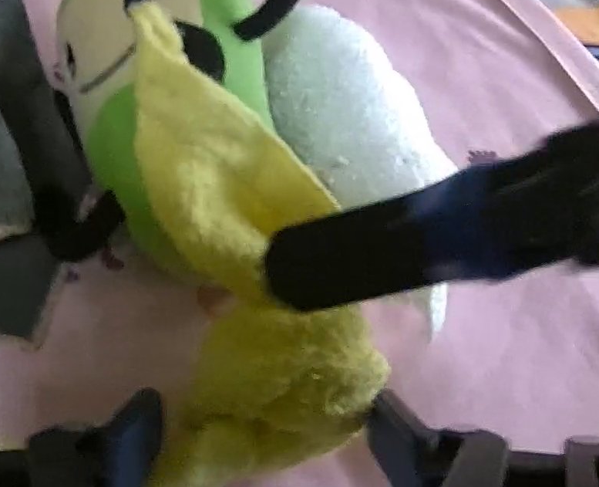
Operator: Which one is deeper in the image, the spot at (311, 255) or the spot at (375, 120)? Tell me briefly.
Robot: Looks like the spot at (375, 120).
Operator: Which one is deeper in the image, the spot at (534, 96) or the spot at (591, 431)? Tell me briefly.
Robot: Looks like the spot at (534, 96).
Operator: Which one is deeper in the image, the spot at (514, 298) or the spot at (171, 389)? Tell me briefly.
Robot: Looks like the spot at (514, 298).
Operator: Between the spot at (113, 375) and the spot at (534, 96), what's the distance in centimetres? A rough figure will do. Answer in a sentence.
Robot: They're about 27 cm apart.
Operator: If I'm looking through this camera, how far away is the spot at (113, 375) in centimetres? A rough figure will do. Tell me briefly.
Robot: 17 cm or so.
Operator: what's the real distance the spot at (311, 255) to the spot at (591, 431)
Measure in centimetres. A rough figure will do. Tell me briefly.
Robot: Just about 17 cm.
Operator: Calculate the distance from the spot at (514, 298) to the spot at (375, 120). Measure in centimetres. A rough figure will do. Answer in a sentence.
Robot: I get 10 cm.
